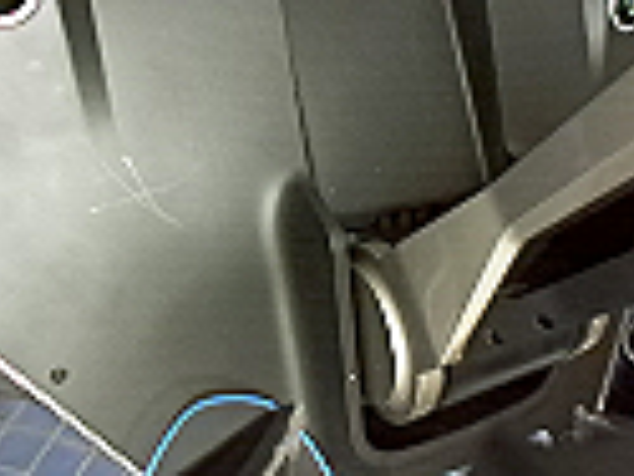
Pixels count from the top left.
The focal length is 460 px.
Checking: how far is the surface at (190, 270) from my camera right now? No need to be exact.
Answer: Depth: 12 in.
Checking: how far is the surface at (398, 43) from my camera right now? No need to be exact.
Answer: Depth: 16 in.
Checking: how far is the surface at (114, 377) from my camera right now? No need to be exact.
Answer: Depth: 11 in.
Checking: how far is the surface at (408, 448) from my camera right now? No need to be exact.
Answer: Depth: 13 in.
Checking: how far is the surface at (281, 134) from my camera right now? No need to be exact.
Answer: Depth: 13 in.
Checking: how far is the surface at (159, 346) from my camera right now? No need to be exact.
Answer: Depth: 12 in.
